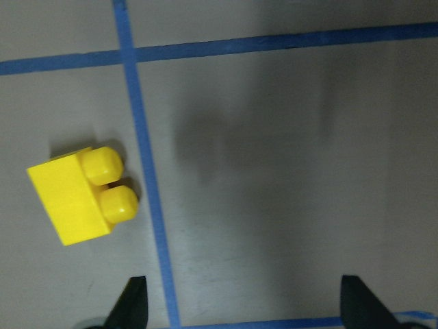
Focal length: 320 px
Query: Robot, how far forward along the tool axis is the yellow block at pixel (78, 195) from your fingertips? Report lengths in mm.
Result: I'd say 54 millimeters.
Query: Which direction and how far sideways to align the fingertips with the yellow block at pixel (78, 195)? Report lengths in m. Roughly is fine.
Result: 0.11 meters left, more or less.
